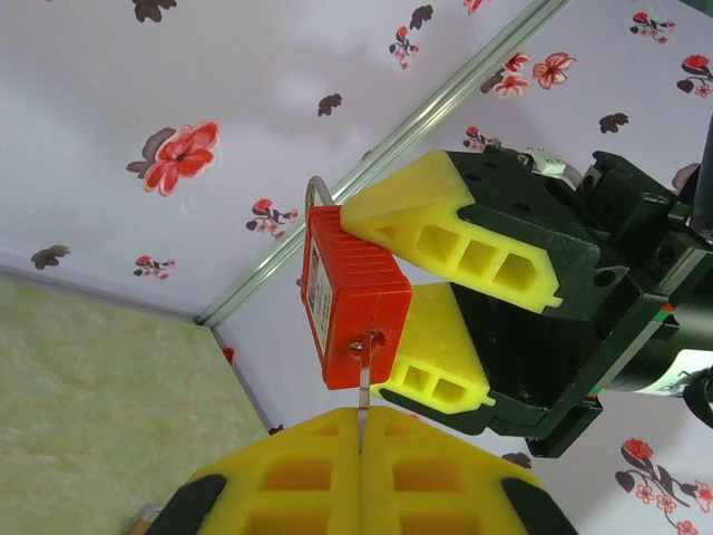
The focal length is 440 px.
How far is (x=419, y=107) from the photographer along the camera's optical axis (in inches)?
29.97

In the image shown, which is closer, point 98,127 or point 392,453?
point 392,453

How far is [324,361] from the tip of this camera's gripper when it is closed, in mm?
32

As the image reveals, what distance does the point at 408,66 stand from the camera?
677 mm

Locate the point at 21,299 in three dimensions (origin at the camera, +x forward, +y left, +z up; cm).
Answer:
(47.2, 36.4, -3.5)

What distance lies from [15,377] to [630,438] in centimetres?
69.9

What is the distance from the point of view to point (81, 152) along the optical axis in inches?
18.33

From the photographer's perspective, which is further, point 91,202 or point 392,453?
point 91,202

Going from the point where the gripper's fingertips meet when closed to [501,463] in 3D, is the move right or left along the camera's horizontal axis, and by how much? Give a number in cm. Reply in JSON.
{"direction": "right", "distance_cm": 2.2}

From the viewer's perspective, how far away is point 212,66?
1.601 ft

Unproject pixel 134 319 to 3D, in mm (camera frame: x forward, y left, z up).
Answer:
(615, 314, -74)

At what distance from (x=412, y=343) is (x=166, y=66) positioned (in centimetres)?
44.5

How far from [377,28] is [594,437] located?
621mm

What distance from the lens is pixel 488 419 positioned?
0.15 metres

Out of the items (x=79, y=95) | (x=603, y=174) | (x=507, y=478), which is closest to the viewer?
(x=507, y=478)

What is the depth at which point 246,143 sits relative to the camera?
0.59m

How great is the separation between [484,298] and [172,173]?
486 millimetres

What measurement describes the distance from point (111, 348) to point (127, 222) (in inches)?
6.31

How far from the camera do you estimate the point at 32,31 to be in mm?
371

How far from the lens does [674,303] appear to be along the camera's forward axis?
0.409 feet

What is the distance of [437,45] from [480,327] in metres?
0.64

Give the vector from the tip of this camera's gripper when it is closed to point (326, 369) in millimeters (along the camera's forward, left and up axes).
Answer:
(30, 10, 1)

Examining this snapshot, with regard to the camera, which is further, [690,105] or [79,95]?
[690,105]

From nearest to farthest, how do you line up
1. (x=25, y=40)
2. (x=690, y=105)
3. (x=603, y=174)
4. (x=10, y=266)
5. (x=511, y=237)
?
(x=511, y=237) < (x=603, y=174) < (x=25, y=40) < (x=10, y=266) < (x=690, y=105)

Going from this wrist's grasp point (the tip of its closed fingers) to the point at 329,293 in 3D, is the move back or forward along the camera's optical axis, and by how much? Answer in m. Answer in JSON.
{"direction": "forward", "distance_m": 0.021}

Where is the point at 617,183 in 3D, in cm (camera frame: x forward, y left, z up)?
(13.6, -8.2, 2.6)

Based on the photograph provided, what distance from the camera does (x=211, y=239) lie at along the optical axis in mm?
682
